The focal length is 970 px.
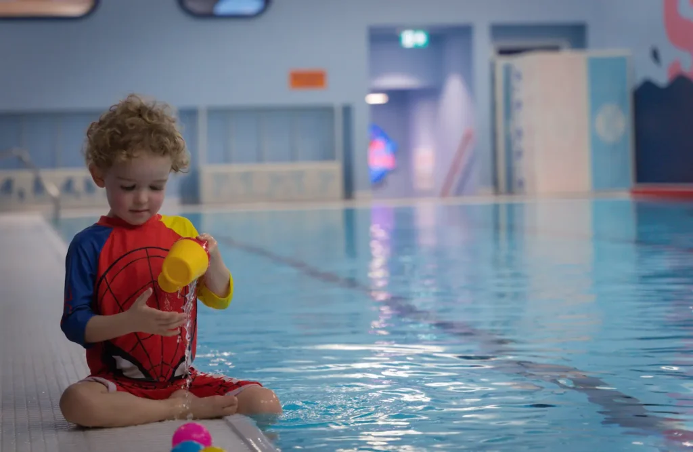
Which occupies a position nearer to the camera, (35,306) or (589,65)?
(35,306)

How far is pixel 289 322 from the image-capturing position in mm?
3869

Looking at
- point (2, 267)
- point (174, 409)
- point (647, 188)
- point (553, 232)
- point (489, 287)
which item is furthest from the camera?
point (647, 188)

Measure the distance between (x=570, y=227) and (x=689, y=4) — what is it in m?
7.46

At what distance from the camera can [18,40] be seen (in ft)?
58.2

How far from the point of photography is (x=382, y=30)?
19.7m

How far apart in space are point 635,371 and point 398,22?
54.6ft

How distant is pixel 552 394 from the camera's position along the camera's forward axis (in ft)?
7.87

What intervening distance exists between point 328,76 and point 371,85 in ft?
11.3

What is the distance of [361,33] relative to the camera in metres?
18.6

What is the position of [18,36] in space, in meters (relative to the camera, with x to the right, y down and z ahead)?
(-5.98, -3.44, 17.73)

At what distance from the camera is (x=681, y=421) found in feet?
6.85

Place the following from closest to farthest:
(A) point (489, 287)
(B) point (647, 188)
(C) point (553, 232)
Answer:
(A) point (489, 287)
(C) point (553, 232)
(B) point (647, 188)

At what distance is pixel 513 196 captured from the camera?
58.7ft

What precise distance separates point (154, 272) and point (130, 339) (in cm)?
16

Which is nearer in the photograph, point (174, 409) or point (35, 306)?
point (174, 409)

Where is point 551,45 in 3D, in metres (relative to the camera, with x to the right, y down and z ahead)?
(4.12, -3.62, 19.58)

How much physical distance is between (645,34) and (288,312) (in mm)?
14612

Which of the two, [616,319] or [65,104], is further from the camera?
[65,104]

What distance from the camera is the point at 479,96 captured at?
18.8 m

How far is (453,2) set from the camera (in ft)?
61.7

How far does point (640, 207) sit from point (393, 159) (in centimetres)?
1190

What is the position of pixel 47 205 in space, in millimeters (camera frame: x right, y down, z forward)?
(-5524, -375, 17984)
